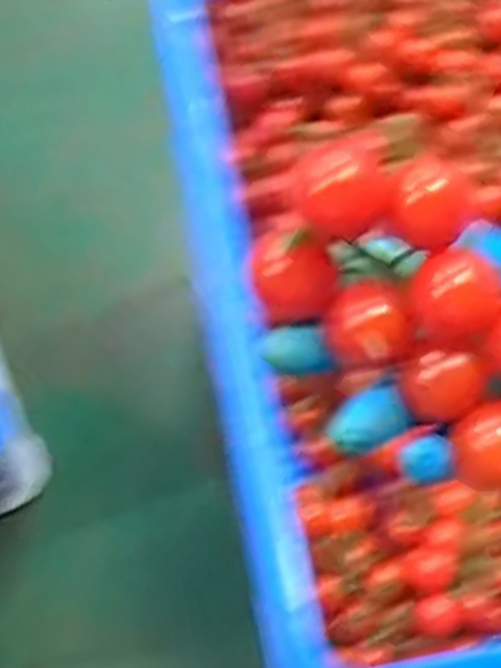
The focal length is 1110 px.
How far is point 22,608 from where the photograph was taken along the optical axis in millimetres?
1128

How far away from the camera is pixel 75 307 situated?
1.39 metres

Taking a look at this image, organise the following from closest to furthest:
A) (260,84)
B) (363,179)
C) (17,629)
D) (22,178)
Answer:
(363,179) → (260,84) → (17,629) → (22,178)

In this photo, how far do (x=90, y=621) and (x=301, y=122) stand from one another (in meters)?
0.60

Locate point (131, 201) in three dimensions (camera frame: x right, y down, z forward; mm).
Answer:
(-150, -166, 1435)

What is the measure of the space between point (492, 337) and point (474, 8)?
0.59 m

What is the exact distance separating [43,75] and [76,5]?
10.0 cm

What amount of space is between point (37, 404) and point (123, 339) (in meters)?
0.13

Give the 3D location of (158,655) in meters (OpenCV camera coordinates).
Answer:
(-0.098, 0.339, 1.148)

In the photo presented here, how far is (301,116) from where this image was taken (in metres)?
0.81

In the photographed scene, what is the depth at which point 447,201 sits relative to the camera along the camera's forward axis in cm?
30.6

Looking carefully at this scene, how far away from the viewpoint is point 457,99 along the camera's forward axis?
2.618ft

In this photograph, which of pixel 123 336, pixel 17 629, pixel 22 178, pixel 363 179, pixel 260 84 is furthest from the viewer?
pixel 22 178

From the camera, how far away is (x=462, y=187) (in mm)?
305

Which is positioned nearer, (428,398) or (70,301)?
(428,398)

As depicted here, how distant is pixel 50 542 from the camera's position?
3.860 ft

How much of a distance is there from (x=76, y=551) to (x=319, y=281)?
0.91 m

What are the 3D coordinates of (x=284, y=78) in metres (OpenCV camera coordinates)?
(0.025, -0.182, 0.819)

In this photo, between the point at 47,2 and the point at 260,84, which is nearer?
the point at 260,84

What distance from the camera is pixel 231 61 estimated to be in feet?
2.71

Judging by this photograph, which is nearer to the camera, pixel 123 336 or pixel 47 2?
pixel 123 336

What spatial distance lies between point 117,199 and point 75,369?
23.9 cm

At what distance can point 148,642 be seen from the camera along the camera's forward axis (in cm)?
115.1
